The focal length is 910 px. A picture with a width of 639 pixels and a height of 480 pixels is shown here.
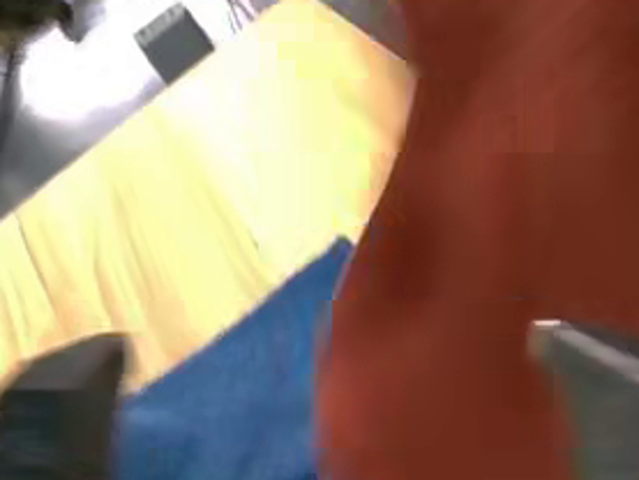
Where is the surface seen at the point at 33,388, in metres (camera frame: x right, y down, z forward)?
(-0.026, 0.014, 0.081)

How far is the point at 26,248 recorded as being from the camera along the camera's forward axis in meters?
0.510

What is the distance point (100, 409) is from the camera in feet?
0.273

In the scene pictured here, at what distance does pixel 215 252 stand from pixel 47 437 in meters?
0.349

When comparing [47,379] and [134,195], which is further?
[134,195]

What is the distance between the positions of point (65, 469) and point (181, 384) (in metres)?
0.297

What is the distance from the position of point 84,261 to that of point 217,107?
0.115 metres

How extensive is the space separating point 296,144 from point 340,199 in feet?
0.186

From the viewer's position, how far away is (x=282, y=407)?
331 mm

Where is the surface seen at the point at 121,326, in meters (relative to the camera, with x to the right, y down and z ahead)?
(-0.093, 0.041, 0.419)

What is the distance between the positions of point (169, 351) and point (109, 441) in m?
0.309

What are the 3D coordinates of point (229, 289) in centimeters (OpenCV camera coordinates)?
(-4.0, 2.2, 39.9)

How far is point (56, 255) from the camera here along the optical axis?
0.490 meters

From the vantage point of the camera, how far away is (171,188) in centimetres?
47.7

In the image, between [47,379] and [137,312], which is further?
[137,312]

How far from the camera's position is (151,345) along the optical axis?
0.399 meters

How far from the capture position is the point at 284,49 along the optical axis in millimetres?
512

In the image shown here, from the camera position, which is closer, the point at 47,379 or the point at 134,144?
the point at 47,379

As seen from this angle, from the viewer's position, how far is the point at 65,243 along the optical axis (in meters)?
0.492

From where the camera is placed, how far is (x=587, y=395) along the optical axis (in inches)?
3.61

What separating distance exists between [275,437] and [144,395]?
72 millimetres
